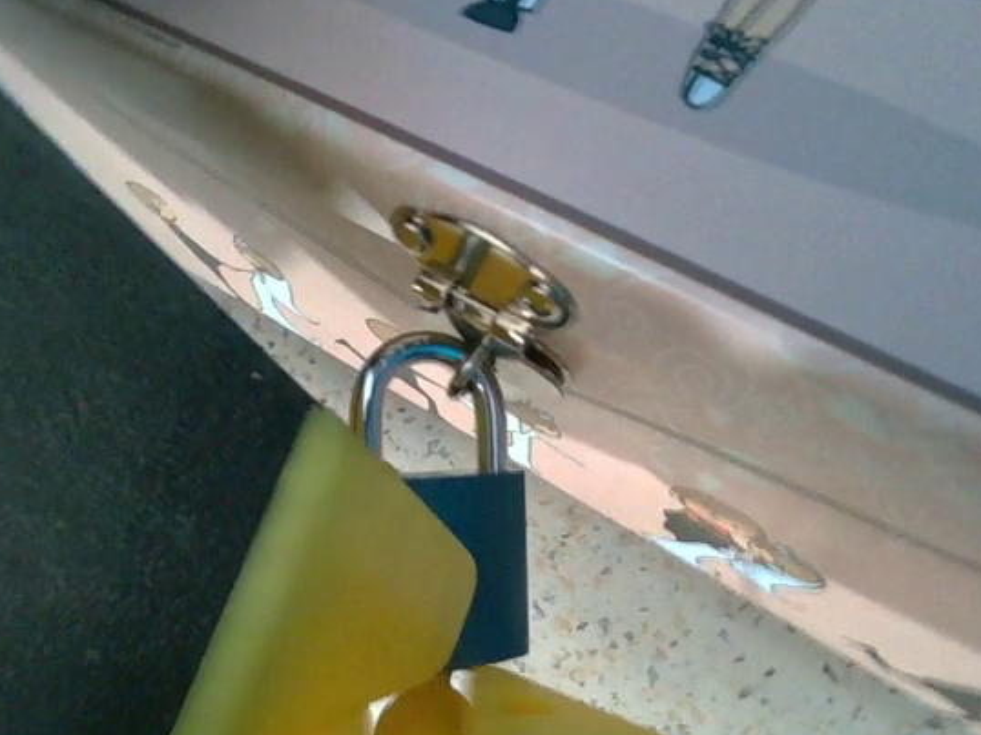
Operator: If this photo were turned upside down, which would then appear higher in it: the key seen at (416, 732) or the padlock seen at (484, 544)?
Robot: The key.
Operator: Suppose the picture is drawn on a screen starting at its bottom row. Which shows up first, the brass clasp seen at (480, 287) or the padlock seen at (484, 544)?
Robot: The padlock.
